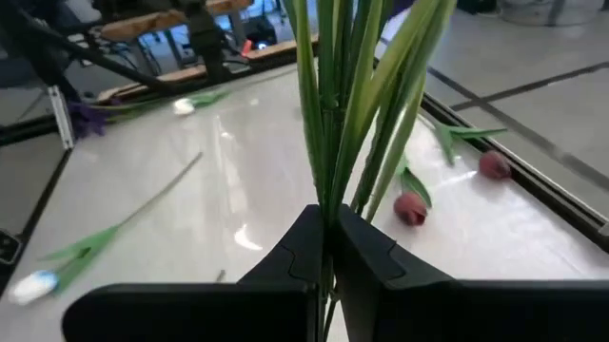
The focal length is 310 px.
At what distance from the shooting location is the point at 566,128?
5.576ft

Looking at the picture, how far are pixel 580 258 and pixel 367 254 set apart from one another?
397 millimetres

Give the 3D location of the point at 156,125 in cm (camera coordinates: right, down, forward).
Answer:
(-32.9, -9.7, 69.1)

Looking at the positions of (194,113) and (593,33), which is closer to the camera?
(194,113)

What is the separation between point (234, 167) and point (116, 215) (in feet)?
0.663

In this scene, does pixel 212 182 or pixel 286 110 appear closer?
pixel 212 182

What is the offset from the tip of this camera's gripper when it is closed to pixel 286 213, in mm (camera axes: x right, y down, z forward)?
(-34, 45, 334)

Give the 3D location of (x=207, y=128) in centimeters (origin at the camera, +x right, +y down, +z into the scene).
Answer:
(-20.0, -8.4, 64.8)

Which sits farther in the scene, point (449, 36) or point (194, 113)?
point (449, 36)

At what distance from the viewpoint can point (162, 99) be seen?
0.779 metres

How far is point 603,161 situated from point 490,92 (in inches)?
30.42

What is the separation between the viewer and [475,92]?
209.9 cm

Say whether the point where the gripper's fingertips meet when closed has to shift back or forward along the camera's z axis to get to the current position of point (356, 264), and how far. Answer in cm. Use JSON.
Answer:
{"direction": "back", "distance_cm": 3.6}

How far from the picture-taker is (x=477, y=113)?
192.6cm

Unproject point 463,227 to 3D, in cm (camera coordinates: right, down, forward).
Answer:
(20.1, 7.3, 38.3)

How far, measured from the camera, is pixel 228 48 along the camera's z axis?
31.62 inches

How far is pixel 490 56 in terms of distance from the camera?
2.420 m

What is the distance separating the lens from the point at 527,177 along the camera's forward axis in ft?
1.339

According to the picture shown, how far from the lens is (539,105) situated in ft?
6.196

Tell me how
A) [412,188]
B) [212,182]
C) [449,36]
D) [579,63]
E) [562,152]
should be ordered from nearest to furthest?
[412,188]
[212,182]
[562,152]
[579,63]
[449,36]

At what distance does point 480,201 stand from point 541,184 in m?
0.079

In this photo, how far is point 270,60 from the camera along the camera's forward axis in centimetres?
83.7

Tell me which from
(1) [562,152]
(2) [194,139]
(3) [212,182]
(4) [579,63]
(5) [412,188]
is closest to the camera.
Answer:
(5) [412,188]

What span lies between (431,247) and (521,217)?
4.87 inches

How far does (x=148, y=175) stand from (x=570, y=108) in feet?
7.518

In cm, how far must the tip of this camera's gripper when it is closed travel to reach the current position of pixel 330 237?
1.4

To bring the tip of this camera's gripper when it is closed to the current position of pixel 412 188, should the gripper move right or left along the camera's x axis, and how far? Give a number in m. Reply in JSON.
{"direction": "right", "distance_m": 0.143}
